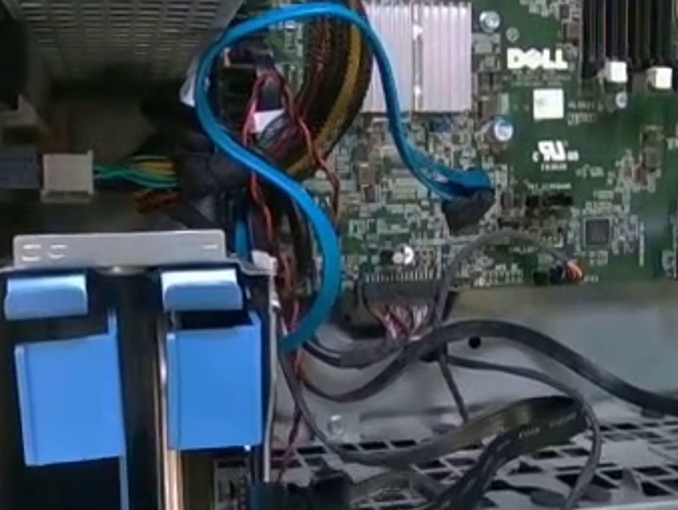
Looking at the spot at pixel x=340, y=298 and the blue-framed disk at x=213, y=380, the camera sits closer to the blue-framed disk at x=213, y=380.
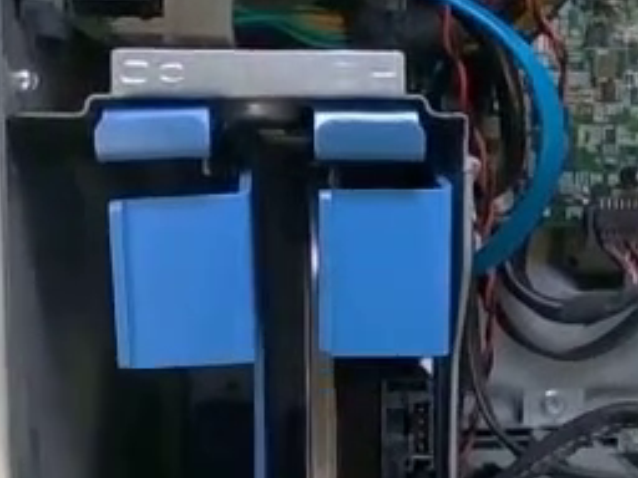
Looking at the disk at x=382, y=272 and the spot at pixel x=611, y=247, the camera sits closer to the disk at x=382, y=272.
